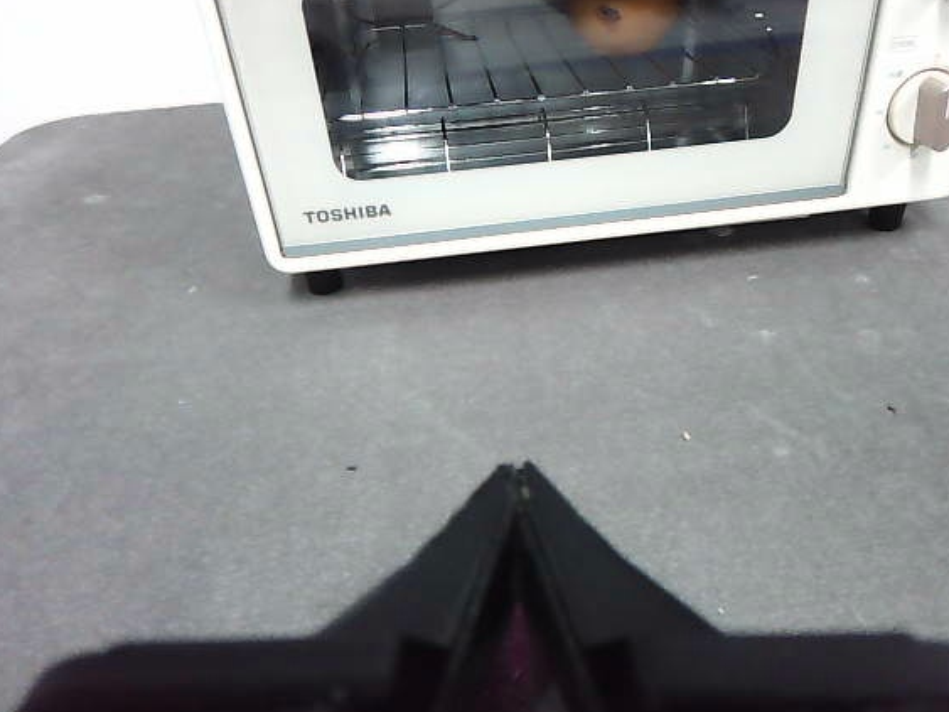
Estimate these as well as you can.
the oven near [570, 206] side relative to gripper (left/right) ... Right.
